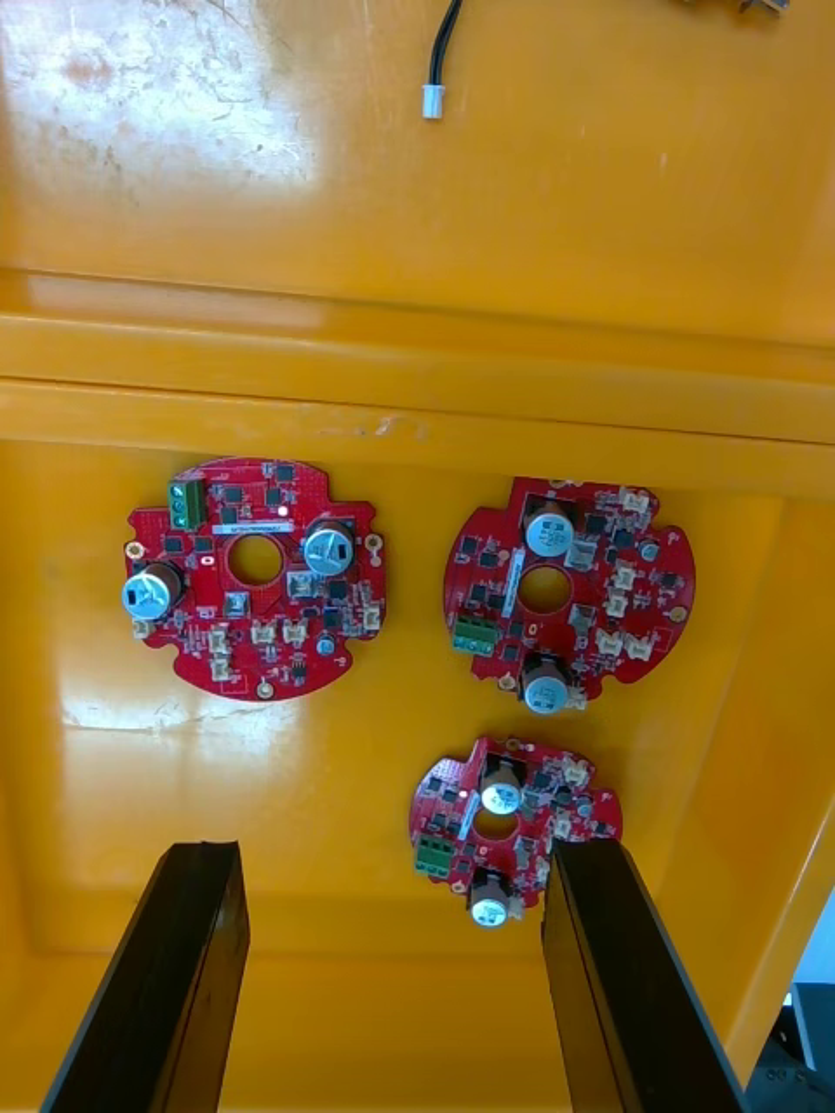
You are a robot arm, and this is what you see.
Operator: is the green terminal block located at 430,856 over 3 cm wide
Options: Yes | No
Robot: No
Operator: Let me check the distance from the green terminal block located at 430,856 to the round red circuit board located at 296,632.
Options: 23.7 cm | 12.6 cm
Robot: 12.6 cm
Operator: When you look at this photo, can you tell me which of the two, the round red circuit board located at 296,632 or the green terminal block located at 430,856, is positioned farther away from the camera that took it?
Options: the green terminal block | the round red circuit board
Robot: the green terminal block
